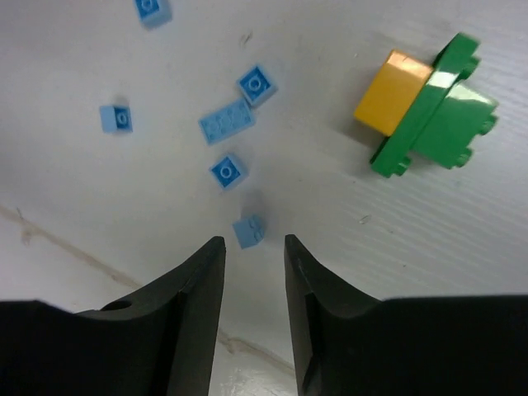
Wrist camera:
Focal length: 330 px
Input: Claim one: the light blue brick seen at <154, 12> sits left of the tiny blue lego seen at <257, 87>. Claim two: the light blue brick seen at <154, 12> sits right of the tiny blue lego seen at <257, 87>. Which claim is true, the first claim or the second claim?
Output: The first claim
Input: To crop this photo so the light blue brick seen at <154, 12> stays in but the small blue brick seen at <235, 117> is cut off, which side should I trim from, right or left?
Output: Right
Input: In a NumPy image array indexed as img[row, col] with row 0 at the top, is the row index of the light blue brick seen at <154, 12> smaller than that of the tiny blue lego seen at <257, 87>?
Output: Yes
